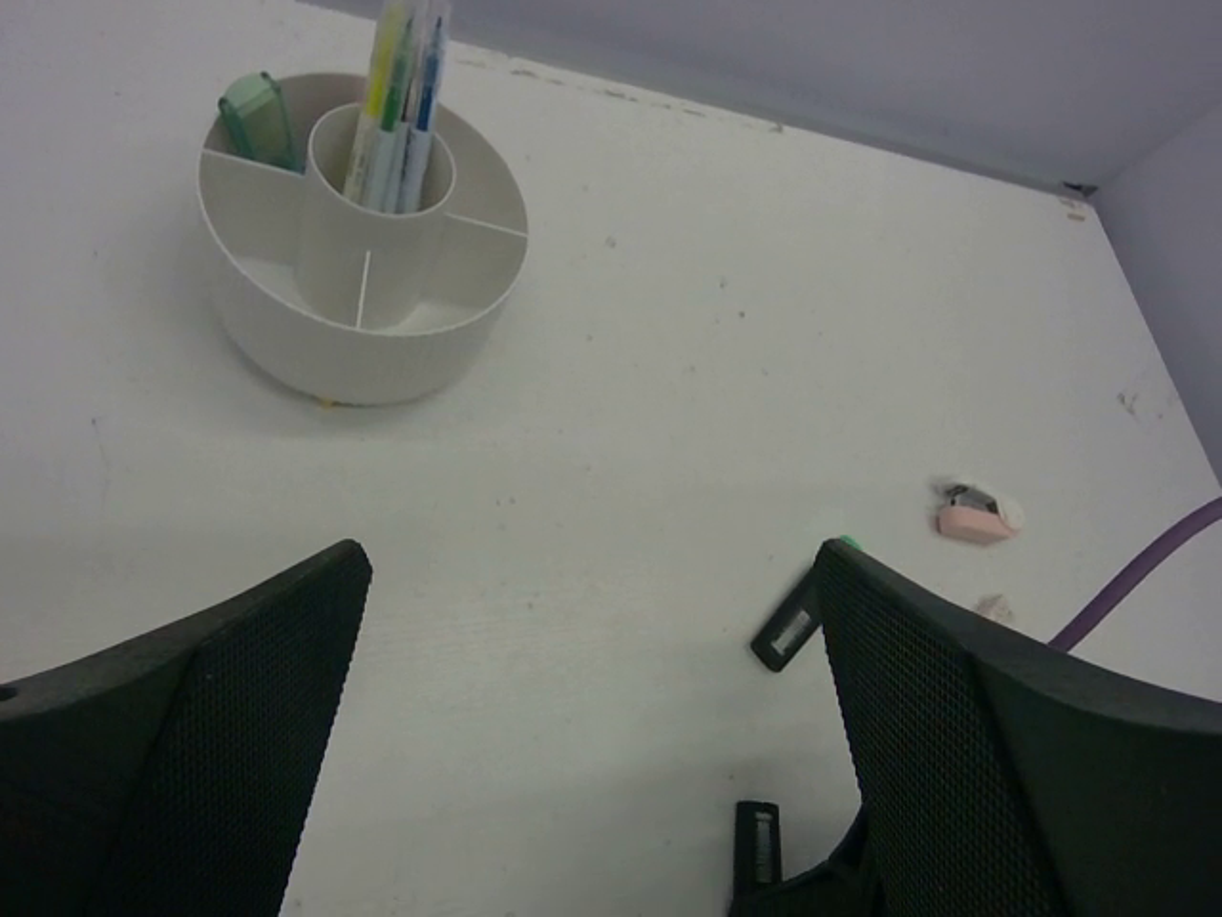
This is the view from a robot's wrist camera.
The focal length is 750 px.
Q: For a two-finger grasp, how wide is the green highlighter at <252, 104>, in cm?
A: 2.7 centimeters
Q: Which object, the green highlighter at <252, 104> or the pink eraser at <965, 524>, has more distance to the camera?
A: the pink eraser
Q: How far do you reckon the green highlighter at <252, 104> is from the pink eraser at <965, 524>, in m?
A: 0.496 meters
